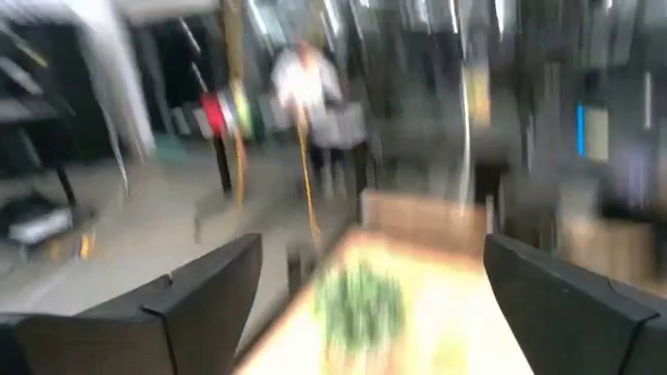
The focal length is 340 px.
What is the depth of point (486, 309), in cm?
54.8
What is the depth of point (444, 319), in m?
0.536
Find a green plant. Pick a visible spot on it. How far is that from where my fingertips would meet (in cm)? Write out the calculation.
Where the fingertips would meet: at (367, 249), depth ≈ 11.0 cm
Green plant: at (360, 296), depth ≈ 42.7 cm
Ahead = object depth − fingertip depth = 42.7 − 11.0 = 31.7 cm
Right of the fingertips ≈ 2.0 cm
Down from the fingertips ≈ 11.5 cm
Straight-line distance = √(ahead² + right² + down²) = √(31.7² + 2.0² + 11.5²) = 33.8 cm
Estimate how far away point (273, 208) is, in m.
2.957
